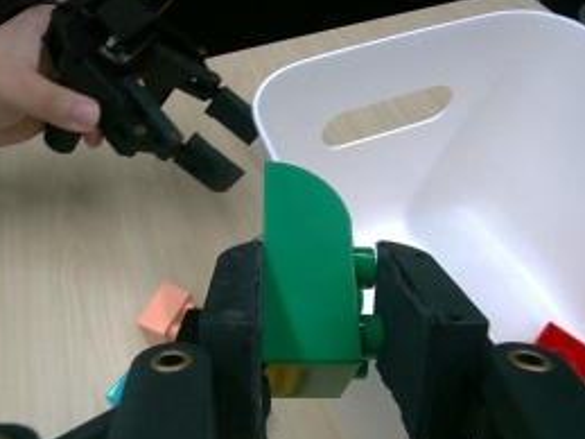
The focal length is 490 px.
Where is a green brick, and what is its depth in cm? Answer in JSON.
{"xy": [308, 268], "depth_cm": 10.3}
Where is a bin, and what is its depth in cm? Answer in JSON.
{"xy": [522, 148], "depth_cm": 29.7}
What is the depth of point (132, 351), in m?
0.308
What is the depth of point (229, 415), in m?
0.076
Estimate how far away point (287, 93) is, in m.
0.238
